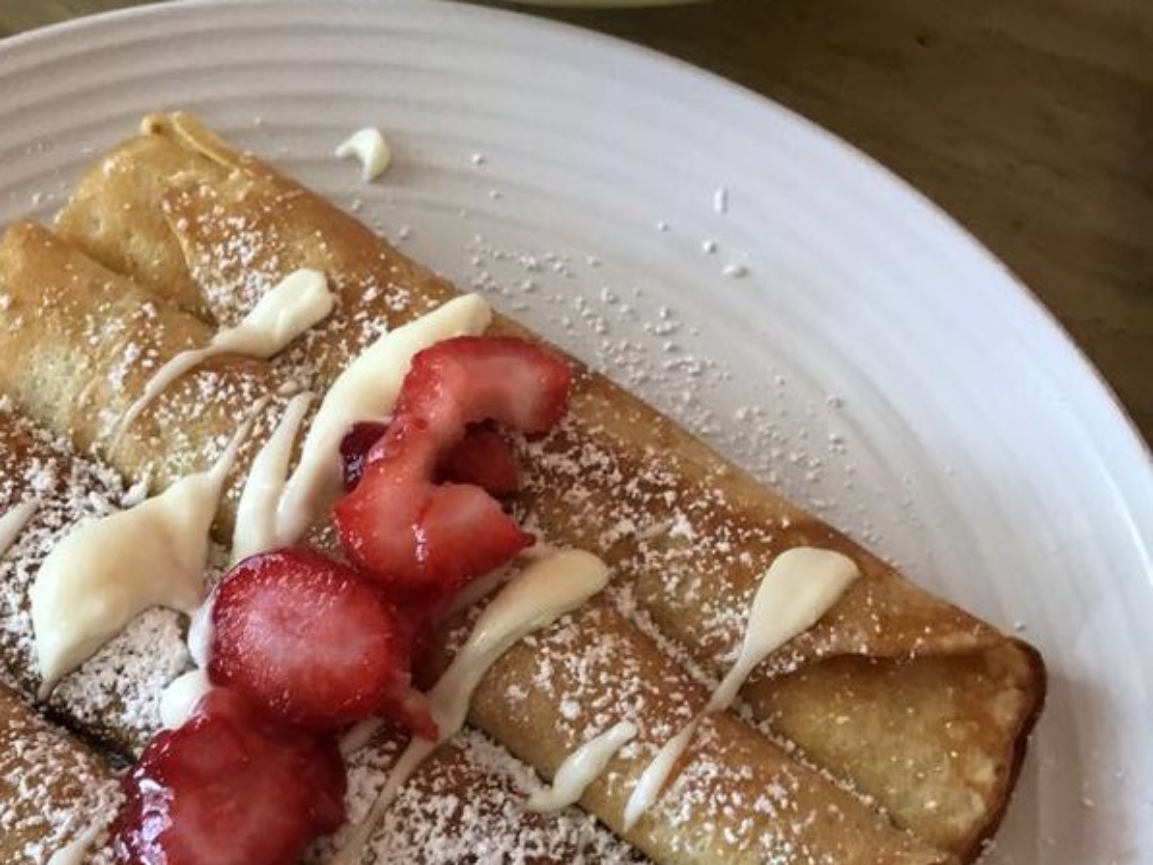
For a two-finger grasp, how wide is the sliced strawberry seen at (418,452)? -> 2.5 cm
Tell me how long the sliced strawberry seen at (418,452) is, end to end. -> 3.9 cm
